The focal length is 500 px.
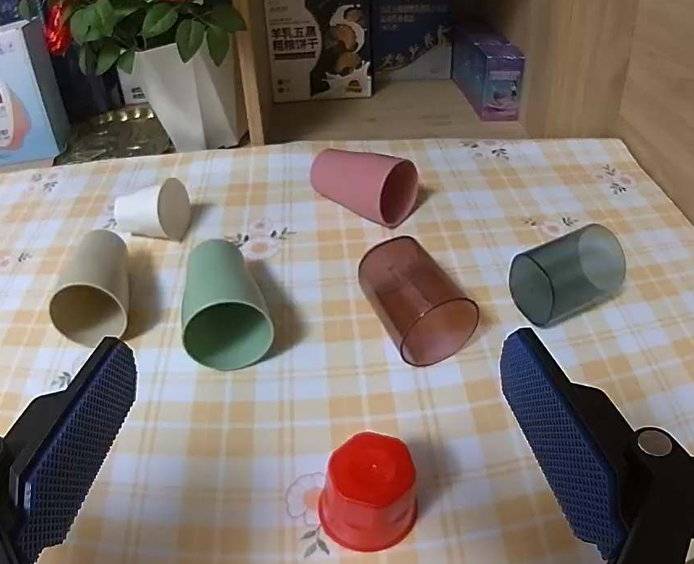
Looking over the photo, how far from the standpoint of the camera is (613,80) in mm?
617

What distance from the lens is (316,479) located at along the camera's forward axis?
0.331 m

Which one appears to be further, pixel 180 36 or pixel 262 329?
pixel 180 36

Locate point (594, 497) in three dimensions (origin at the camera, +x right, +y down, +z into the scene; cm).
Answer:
(4.3, 3.9, 7.5)

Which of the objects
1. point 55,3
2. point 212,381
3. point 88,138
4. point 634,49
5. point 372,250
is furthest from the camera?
point 88,138

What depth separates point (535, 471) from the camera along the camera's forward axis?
0.326 m

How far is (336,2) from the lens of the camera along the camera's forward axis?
714 millimetres

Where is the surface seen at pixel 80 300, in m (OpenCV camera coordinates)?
(-0.247, 0.023, 0.425)

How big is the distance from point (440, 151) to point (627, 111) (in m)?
0.305

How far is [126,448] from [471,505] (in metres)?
0.251

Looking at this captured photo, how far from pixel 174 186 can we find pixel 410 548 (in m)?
0.415

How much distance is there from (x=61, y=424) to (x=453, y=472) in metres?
0.303

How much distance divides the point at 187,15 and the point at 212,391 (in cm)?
42.4

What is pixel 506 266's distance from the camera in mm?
485

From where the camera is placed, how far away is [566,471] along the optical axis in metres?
0.086

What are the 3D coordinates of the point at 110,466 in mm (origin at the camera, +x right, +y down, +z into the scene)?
(-171, 144, 329)

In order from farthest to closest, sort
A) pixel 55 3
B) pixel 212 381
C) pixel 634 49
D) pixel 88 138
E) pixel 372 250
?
pixel 88 138
pixel 634 49
pixel 55 3
pixel 372 250
pixel 212 381

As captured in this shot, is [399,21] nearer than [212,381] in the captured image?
No

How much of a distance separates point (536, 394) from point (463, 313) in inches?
11.32

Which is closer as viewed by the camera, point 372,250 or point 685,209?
point 372,250

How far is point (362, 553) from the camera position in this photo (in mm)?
291

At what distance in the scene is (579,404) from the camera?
0.291 feet

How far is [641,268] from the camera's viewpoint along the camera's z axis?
472 mm
